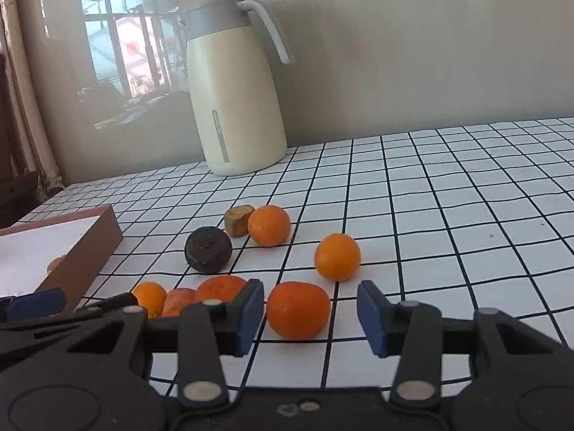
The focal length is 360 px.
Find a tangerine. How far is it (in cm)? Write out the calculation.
Location: (299, 310)
Edge pixels: (295, 340), (300, 281)
Span in pixels = √((300 - 295)² + (340 - 281)²) = 59 px
Actual span ≈ 3.6 cm
Depth = focal length · actual span / span in pixels = 360 · 3.6 / 59 = 22.0 cm
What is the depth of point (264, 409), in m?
0.05
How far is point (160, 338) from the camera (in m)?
0.08
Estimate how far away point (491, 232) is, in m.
0.28
